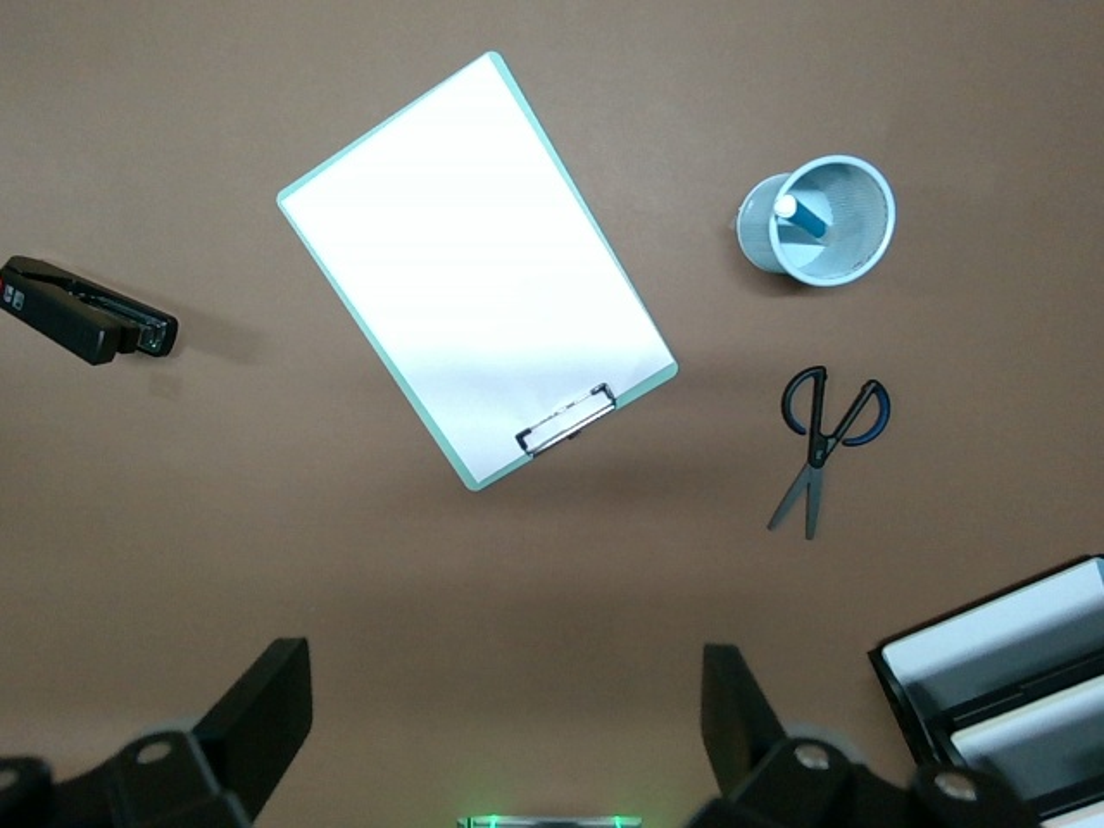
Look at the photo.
<question>How wide should I open the fingers to get around the clipboard at x=451, y=228? Reply in plain English.</question>
<answer>I'd put it at 22.0 cm.</answer>
